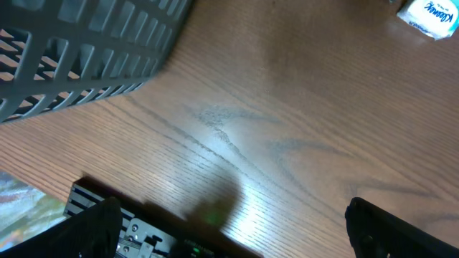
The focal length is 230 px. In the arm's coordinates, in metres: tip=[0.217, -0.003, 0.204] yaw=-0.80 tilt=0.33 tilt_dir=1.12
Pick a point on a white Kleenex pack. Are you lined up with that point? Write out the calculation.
White Kleenex pack: at (429, 14)
Going straight down, the gripper lands at: (249, 131)
Error right in the image ≈ 0.180 m
Error up in the image ≈ 0.131 m
Image right, in the arm's axes = (cos(yaw), sin(yaw)) = (cos(-0.80), sin(-0.80)) = (0.697, -0.717)
Image up, in the arm's axes = (-sin(yaw), cos(yaw)) = (0.717, 0.697)
Move = error right × image right + error up × image up = 0.180 × (0.697, -0.717) + 0.131 × (0.717, 0.697) = (0.219, -0.038) m
Goal = tip + move = (0.217, -0.003) + (0.219, -0.038) = (0.436, -0.041) m
Distance to move = √(0.219² + (-0.038)²) = 0.222 m
Lined up (within 0.02 m)? 0.222 ≥ 0.02, so no
